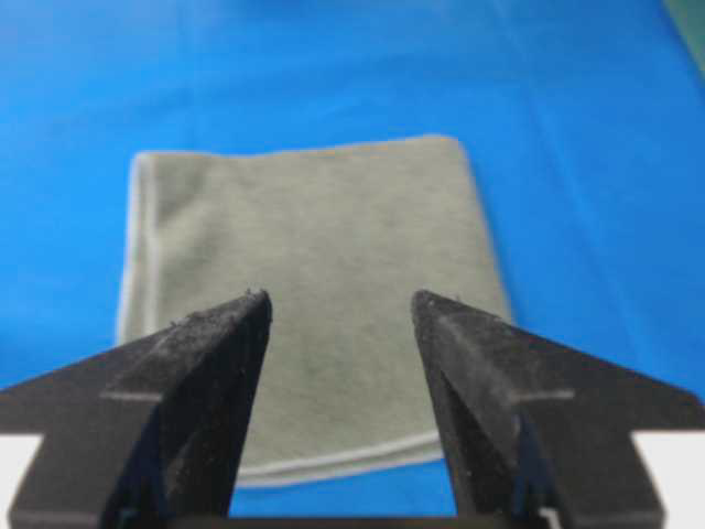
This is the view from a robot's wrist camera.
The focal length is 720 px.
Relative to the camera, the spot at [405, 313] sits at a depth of 46.7 centimetres.
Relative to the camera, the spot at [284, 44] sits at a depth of 61.8 centimetres.
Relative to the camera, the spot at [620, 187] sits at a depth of 54.2 centimetres.
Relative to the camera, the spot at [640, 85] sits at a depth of 60.4 centimetres.
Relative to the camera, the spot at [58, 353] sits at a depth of 45.4 centimetres.
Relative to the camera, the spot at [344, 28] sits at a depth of 63.1 centimetres.
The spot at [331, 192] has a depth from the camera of 52.8 centimetres.
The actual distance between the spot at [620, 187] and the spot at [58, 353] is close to 41.6 centimetres.
